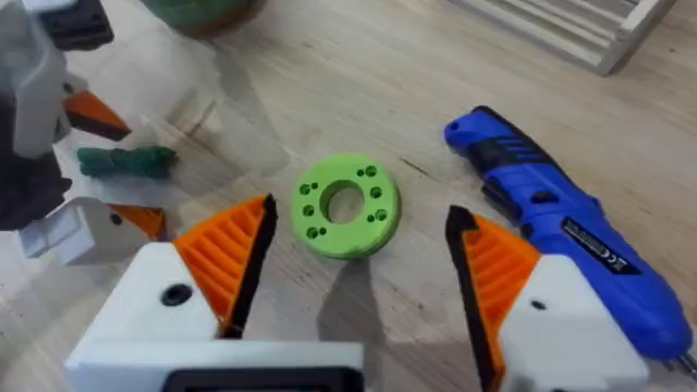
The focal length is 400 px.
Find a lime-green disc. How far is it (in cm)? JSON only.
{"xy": [346, 204], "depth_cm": 33.8}
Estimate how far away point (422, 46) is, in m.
0.377
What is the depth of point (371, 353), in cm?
29.7
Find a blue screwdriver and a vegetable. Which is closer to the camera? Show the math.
Blue screwdriver: pixel (566, 233), depth ≈ 25.5 cm
Vegetable: pixel (126, 162), depth ≈ 37.9 cm
Compare the depths: 25.5 < 37.9
Closer: blue screwdriver
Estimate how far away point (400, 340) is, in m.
0.296
